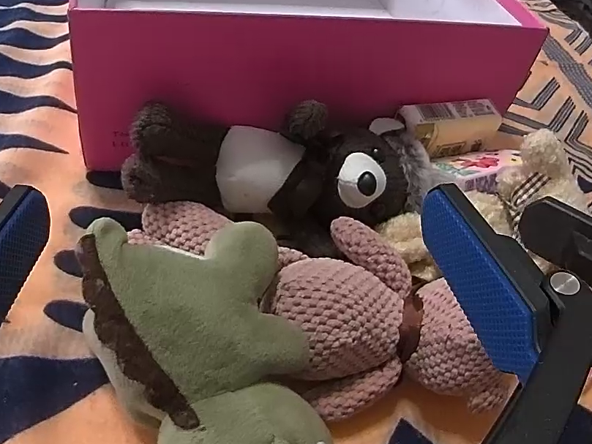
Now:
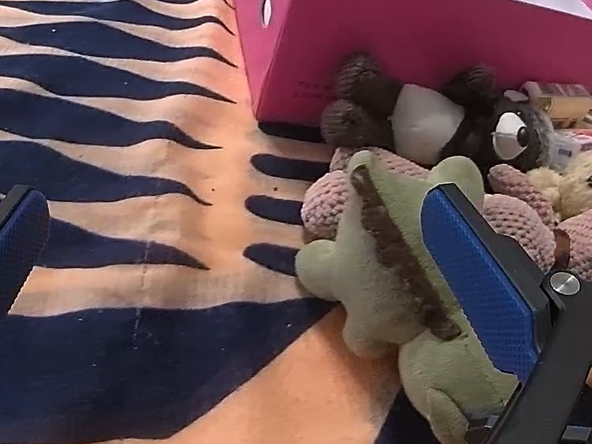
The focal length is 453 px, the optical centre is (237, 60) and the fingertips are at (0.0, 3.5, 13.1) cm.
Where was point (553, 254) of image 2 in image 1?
[397, 330]
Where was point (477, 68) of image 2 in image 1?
[301, 107]
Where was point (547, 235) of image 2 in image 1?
[390, 307]
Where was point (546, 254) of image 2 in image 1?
[384, 332]
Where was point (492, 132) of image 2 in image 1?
[335, 176]
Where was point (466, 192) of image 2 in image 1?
[230, 269]
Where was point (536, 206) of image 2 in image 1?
[380, 270]
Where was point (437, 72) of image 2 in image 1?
[280, 108]
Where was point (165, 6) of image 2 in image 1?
[26, 53]
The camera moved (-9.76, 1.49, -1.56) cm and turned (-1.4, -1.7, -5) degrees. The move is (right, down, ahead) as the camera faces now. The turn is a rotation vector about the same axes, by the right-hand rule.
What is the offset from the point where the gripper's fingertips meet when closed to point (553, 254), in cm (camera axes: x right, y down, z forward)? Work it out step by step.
Match in image 1: (397, 330)
Lens distortion: too large to triangulate
Estimated depth ≈ 17.1 cm
Right of the camera ≈ 15.9 cm
Down from the camera ≈ 9.7 cm
From the fingertips = (right, down, depth) - fingertips = (15.9, 9.7, 17.1) - (0.0, 3.5, 13.1) = (15.9, 6.2, 4.0) cm
Between the fingers? no
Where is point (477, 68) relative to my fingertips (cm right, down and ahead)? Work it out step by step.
Match in image 1: (301, 107)
Lens distortion: too large to triangulate
Estimated depth ≈ 23.4 cm
Right of the camera ≈ 13.8 cm
Down from the camera ≈ 0.4 cm
From the fingertips = (right, down, depth) - fingertips = (13.8, 0.4, 23.4) - (0.0, 3.5, 13.1) = (13.8, -3.1, 10.3) cm
Between the fingers? no
